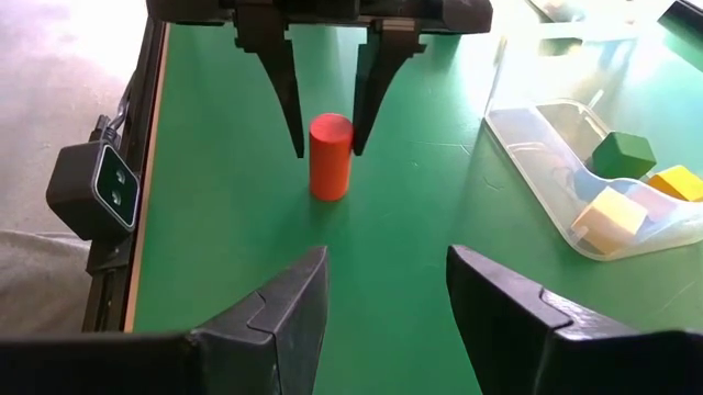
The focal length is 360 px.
1. Pixel (111,101): how much farther than pixel (146,234)? Tell me briefly.
128.9cm.
2. I want the depth gap: how far behind pixel (80,156) is pixel (309,57)? Tell me briefly.
Around 18.0cm deeper.
3. Please compare pixel (387,150) and pixel (616,92) and say which is nearer to the camera. Answer in a sentence.
That would be pixel (387,150).
4. What's the range from the camera to pixel (378,159)? Answer in a sentence.
The depth is 30.2cm.
